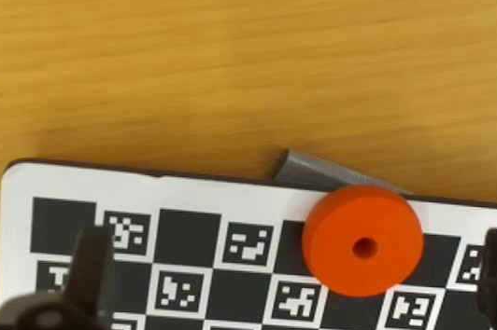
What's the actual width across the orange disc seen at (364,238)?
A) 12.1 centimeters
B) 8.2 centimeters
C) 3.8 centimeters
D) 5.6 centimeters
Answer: C
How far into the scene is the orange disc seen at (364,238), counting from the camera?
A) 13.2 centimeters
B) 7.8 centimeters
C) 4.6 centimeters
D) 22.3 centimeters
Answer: D
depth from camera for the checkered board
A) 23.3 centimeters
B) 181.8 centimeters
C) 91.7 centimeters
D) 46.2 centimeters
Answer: A
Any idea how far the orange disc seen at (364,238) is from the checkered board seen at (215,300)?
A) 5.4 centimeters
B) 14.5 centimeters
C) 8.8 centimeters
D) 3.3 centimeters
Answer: A
